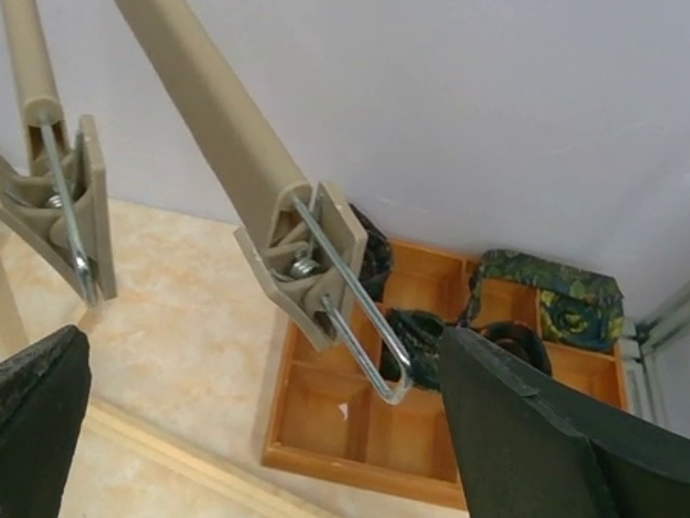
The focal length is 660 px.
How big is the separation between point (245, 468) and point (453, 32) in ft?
1.39

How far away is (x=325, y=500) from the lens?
1.977 ft

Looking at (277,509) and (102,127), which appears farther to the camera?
(102,127)

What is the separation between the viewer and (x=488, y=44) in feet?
1.82

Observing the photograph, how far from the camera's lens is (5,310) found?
0.46 metres

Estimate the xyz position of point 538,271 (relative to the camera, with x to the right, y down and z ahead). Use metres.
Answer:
(0.206, 0.014, 0.732)

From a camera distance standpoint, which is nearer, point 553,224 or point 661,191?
point 661,191

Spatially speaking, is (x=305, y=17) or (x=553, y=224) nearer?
(x=305, y=17)

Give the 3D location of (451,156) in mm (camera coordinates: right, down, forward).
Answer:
(102, -100, 653)

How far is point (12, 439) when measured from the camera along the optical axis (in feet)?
0.33

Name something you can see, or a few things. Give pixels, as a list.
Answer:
- hanger (172, 44)

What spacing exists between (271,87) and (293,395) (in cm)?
29.5

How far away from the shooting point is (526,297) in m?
0.74

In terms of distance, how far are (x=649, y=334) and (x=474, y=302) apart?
282mm

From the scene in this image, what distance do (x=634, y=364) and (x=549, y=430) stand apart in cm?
79.1

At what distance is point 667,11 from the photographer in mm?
520

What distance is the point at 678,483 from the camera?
0.220ft

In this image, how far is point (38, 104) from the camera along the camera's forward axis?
184mm
